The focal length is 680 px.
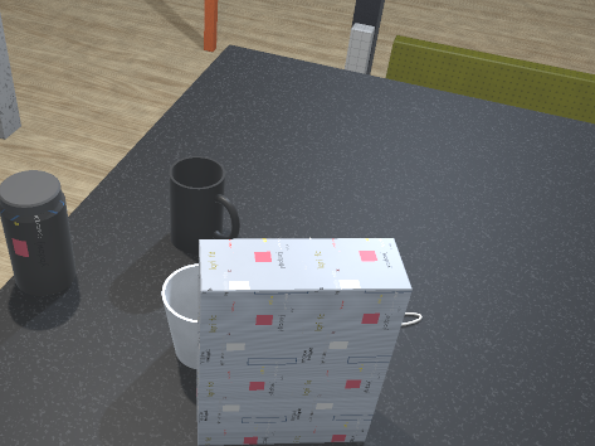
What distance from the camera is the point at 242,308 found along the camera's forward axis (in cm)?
51.8

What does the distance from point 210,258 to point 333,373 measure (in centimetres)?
15.1

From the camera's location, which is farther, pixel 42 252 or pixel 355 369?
pixel 42 252

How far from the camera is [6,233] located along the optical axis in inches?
27.52

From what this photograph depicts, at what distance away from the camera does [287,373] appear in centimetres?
57.7

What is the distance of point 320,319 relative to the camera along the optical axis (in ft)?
1.76

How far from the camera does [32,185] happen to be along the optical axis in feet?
2.28

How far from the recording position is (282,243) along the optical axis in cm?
55.2

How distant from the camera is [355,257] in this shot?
0.55 meters

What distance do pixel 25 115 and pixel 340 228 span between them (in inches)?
78.35

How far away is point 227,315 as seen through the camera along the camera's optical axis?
1.712ft

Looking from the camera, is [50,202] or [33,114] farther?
[33,114]

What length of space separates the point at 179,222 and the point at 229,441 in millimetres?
284

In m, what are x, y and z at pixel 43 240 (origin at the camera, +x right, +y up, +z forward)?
(-0.268, -0.018, 0.699)

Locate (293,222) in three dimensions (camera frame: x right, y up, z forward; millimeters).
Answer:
(-5, 1, 905)

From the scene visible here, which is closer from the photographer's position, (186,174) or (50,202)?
(50,202)

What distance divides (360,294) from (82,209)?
0.49m
